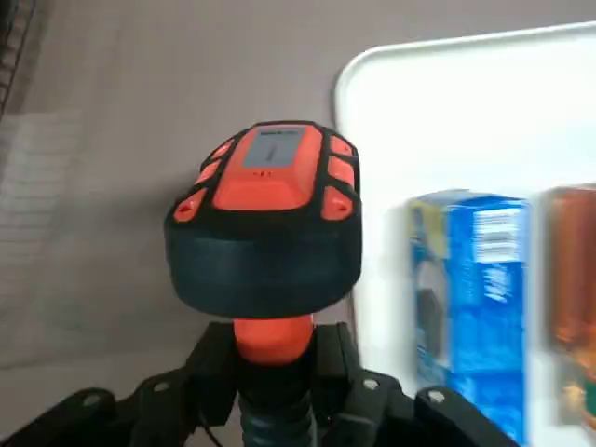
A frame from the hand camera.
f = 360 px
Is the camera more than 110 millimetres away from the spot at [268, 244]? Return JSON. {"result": false}
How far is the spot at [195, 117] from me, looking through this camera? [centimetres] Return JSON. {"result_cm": 26.5}
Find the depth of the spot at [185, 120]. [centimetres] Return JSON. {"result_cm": 26.5}
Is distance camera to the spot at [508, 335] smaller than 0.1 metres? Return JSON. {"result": false}
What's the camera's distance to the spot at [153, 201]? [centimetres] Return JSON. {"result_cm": 27.5}
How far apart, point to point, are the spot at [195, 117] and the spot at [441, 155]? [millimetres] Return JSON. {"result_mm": 185}
